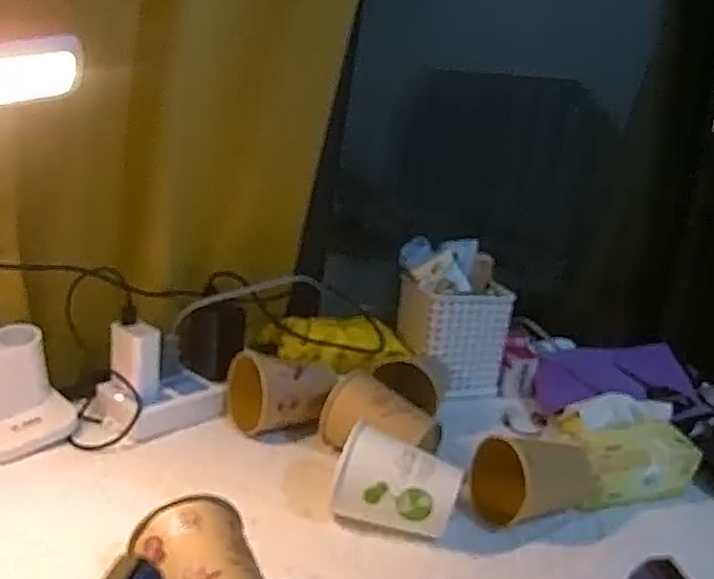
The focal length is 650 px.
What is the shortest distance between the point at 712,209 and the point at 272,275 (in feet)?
2.953

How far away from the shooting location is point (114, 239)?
552 millimetres

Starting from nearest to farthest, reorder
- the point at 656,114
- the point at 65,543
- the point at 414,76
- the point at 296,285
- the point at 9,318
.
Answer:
the point at 65,543, the point at 9,318, the point at 296,285, the point at 414,76, the point at 656,114

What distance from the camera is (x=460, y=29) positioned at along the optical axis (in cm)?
87.2

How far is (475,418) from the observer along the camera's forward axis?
25.06 inches

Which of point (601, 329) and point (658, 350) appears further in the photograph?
point (601, 329)

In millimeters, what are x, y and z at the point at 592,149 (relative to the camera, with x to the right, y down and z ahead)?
(405, -257, 1058)

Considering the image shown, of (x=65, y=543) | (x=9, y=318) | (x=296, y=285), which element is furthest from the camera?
(x=296, y=285)

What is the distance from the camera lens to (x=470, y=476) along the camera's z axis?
481 millimetres

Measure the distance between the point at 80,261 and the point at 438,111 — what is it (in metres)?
0.546

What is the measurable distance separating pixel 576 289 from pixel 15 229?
928 millimetres

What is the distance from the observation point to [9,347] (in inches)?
18.84

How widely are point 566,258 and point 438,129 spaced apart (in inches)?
14.15

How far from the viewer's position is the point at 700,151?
108.2cm

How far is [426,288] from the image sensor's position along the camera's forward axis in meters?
0.657

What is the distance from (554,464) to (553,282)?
0.682 m

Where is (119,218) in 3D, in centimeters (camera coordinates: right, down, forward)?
(-21.2, -6.9, 54.8)

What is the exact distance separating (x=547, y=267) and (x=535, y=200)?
0.416 feet

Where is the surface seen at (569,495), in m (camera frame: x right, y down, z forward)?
(0.161, 0.152, 0.447)

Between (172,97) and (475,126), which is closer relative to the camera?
(172,97)

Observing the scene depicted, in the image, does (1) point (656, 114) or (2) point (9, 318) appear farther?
(1) point (656, 114)

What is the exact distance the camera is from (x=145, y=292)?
1.806ft

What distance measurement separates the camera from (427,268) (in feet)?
2.181
